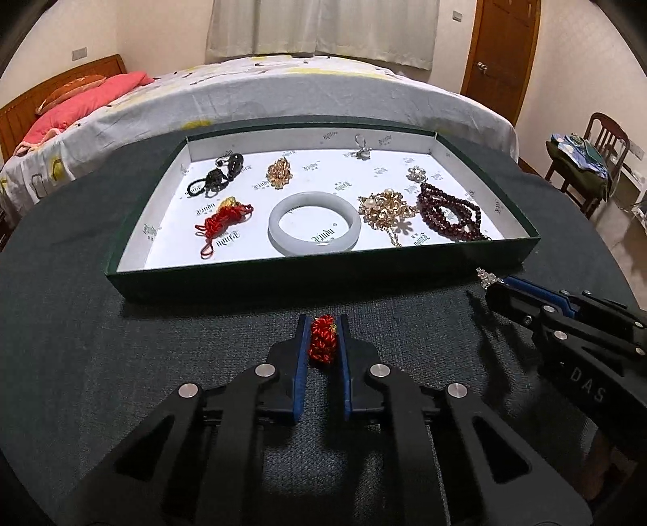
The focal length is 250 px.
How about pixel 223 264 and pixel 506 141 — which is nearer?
pixel 223 264

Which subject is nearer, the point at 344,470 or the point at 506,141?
the point at 344,470

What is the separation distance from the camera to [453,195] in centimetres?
23.9

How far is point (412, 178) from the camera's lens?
0.252 m

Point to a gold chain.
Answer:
(387, 211)

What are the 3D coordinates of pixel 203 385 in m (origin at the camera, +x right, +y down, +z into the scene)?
(-0.063, 0.065, 0.107)

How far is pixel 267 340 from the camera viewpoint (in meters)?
0.129

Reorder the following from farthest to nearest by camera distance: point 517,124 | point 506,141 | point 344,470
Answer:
1. point 517,124
2. point 506,141
3. point 344,470

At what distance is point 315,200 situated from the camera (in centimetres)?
20.4

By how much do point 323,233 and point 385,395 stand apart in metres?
0.134

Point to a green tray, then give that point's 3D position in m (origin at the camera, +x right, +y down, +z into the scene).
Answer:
(282,275), at (-0.022, 0.007, 0.129)

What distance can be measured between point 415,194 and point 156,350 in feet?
0.830

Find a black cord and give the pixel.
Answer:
[218,175]

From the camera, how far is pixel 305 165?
253mm

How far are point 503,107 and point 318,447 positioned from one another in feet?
9.115

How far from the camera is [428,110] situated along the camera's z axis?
17.92 inches

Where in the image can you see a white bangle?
(314,223)

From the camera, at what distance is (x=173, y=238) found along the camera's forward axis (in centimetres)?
17.2

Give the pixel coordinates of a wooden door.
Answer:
[502,53]

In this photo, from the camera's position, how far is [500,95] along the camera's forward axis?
1.493 m

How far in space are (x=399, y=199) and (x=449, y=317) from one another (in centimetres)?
11.2

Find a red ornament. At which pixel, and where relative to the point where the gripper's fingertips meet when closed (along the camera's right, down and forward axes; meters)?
(322,340), offset (-0.001, 0.005, -0.008)

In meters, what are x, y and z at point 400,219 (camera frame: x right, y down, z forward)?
(0.064, -0.035, 0.203)
